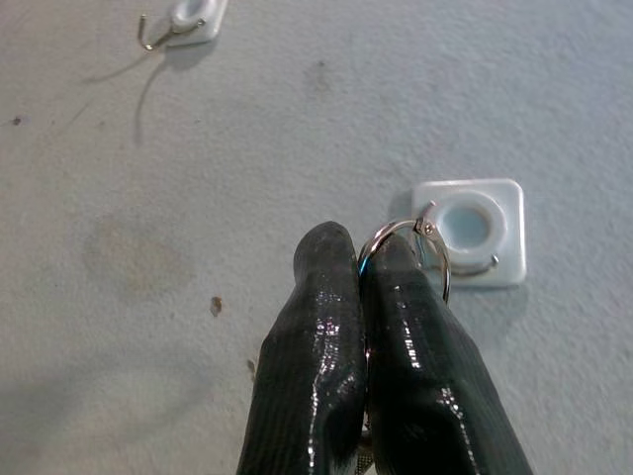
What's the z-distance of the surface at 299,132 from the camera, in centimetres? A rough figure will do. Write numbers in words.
Twenty-one centimetres.

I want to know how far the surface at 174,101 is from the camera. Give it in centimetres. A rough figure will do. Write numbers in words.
Twenty-five centimetres.

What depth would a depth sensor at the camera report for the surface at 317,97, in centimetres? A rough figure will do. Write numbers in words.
Twenty-one centimetres.

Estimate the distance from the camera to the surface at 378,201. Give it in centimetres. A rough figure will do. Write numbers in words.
Eighteen centimetres.

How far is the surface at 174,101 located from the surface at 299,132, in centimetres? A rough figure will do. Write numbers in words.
Ten centimetres.

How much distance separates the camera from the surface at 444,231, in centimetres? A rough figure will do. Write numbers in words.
Sixteen centimetres.

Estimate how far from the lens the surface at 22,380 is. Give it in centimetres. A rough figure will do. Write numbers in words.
Twenty-three centimetres.

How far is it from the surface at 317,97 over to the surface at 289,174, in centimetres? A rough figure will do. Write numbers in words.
Four centimetres.

